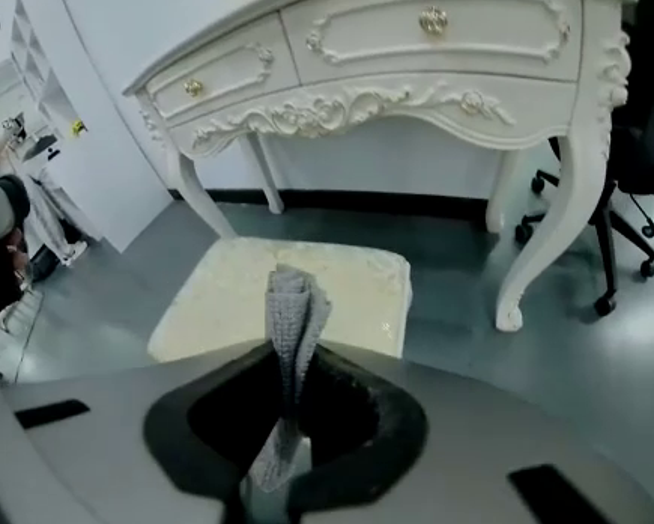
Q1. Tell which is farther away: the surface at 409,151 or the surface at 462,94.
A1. the surface at 409,151

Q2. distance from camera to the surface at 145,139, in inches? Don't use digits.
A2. forty-one inches

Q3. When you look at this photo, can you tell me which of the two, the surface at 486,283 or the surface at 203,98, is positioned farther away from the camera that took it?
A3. the surface at 486,283

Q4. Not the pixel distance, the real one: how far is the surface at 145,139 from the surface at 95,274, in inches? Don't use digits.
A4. forty inches

